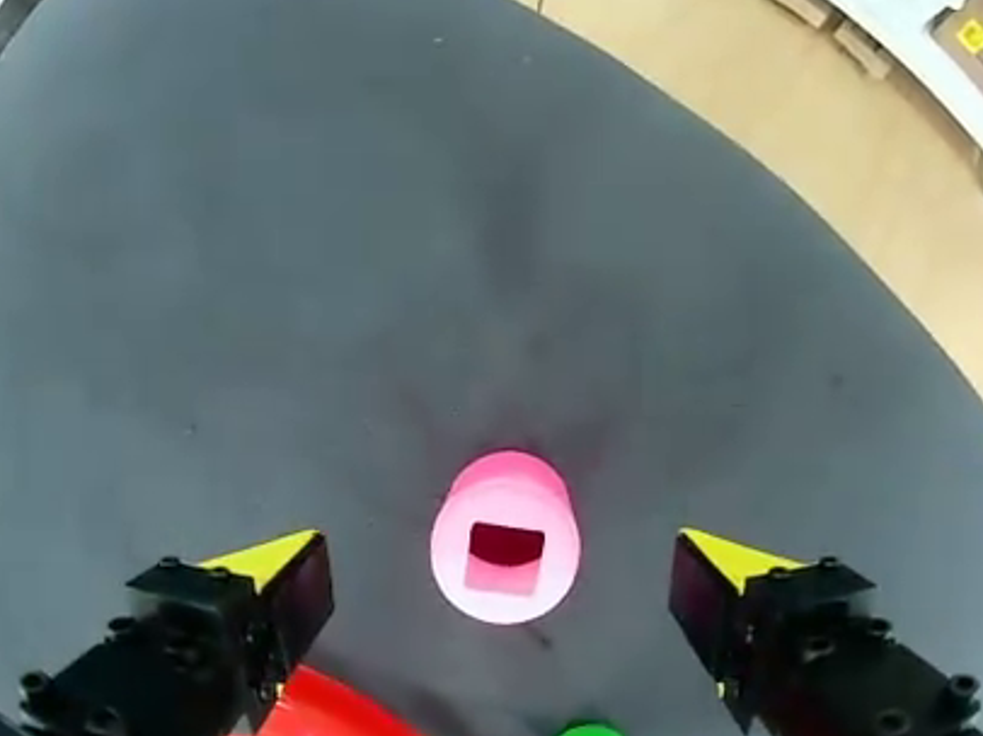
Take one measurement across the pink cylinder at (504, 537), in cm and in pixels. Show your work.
True span ≈ 3.2 cm
Endpoints: (434, 537), (577, 537)
Span in the image = 577 − 434 = 143 px
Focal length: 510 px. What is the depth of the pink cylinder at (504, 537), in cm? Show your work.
Distance from the camera = focal length × true span ÷ span in the image = 510 × 3.2 ÷ 143 = 11.4 cm
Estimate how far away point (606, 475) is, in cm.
16.0
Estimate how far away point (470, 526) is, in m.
0.110
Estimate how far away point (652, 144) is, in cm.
16.9
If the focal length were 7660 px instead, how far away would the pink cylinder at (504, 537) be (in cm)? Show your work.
Distance from the camera = focal length × true span ÷ span in the image = 7660 × 3.2 ÷ 143 = 171.4 cm
